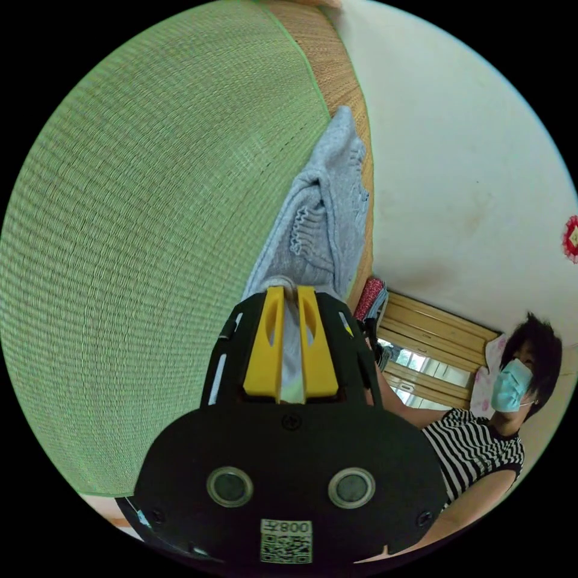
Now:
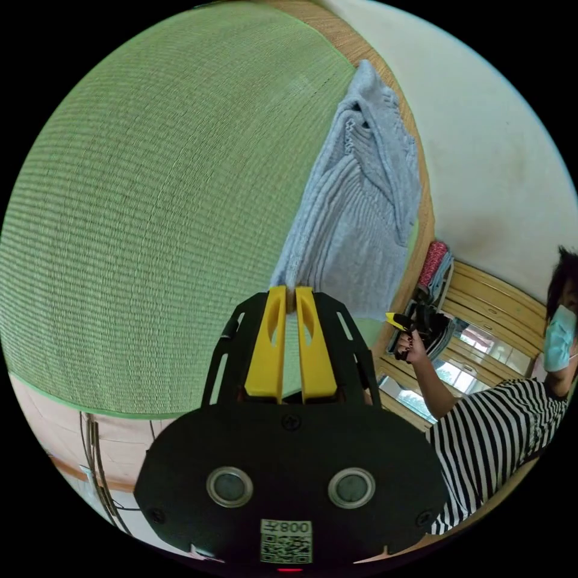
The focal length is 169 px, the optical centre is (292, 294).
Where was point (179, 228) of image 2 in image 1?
[114, 387]
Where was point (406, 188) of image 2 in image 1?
[349, 254]
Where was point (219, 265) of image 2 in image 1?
[159, 401]
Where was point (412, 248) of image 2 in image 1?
[348, 295]
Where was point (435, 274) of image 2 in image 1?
[370, 310]
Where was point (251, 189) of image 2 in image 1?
[177, 331]
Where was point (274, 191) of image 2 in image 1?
[202, 323]
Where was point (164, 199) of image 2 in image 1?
[91, 367]
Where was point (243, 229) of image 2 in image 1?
[175, 369]
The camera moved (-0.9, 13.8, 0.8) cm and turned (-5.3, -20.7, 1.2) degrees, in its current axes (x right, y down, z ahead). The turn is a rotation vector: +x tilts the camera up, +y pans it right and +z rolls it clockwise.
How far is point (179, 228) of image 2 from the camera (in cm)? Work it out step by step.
Match in image 1: (114, 387)
Lens distortion: too large to triangulate
Depth ≈ 13.2 cm
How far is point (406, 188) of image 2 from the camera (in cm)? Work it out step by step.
Match in image 1: (349, 254)
Lens distortion: too large to triangulate
Depth ≈ 35.6 cm
